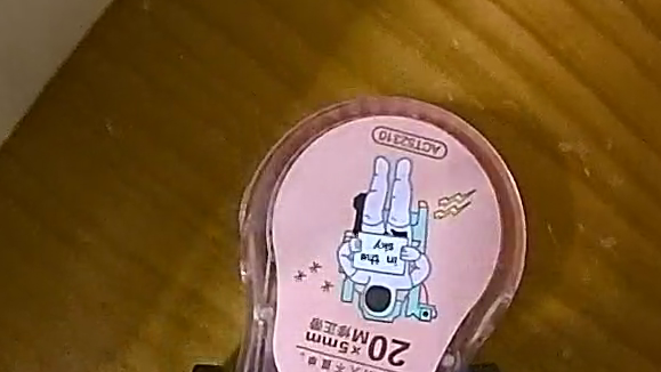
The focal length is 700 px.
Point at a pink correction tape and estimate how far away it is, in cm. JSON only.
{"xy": [385, 233], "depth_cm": 10.9}
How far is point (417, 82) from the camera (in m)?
0.14
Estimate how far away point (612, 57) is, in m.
0.14
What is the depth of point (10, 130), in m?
0.12
